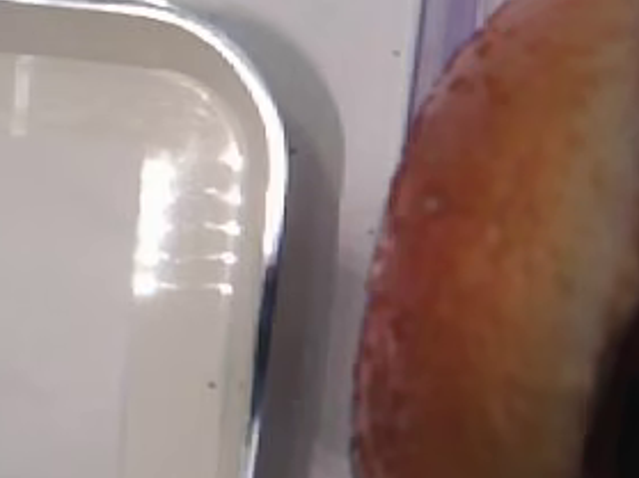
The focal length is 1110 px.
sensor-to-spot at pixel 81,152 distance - 0.22 metres
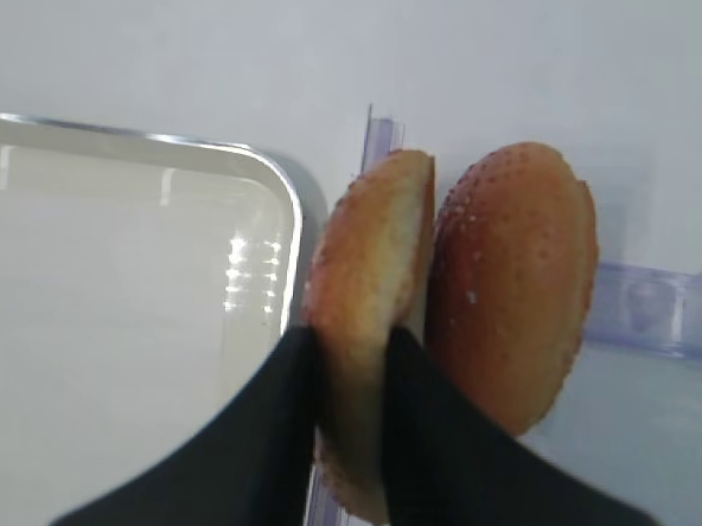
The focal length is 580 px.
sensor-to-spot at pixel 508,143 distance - 0.24 metres
